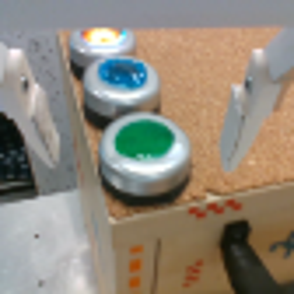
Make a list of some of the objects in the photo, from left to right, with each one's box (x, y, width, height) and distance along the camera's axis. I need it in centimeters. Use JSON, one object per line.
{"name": "black keyboard", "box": [0, 116, 35, 80], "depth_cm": 186.0}
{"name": "wooden box", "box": [60, 28, 234, 266], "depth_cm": 32.6}
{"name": "silver button with green top", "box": [84, 56, 77, 63], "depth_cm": 31.4}
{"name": "silver button with green top", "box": [98, 112, 94, 84], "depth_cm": 26.2}
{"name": "black handle", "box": [220, 220, 64, 74], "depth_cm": 31.1}

